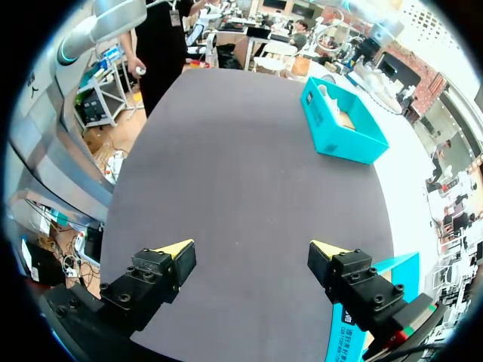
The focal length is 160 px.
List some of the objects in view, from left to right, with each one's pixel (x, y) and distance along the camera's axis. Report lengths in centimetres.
1. white chair: [283, 50]; 137.1 cm
2. teal plastic bin: [364, 145]; 45.7 cm

